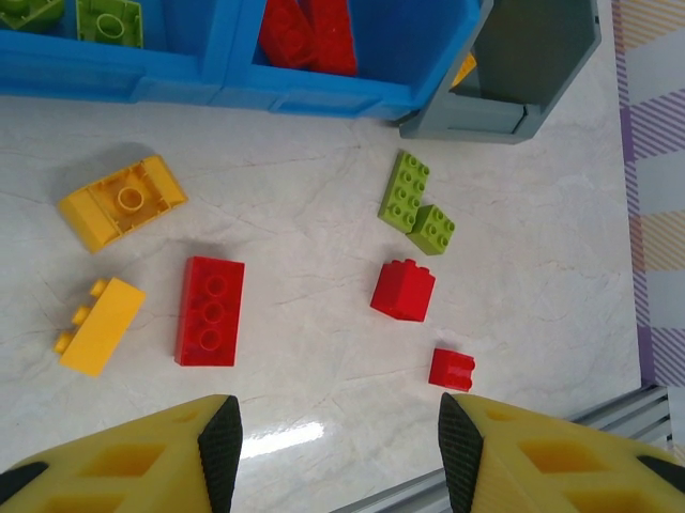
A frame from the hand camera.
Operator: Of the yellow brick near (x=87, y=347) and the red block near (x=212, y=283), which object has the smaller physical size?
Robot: the yellow brick
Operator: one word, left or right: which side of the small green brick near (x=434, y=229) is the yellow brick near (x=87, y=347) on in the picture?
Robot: left
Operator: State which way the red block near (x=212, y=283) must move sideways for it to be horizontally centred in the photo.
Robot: right
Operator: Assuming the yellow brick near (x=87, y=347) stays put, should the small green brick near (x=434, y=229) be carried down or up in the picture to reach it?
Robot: down
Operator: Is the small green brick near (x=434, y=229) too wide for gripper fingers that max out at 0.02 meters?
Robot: yes
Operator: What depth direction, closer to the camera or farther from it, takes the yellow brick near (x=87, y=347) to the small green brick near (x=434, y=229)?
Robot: farther
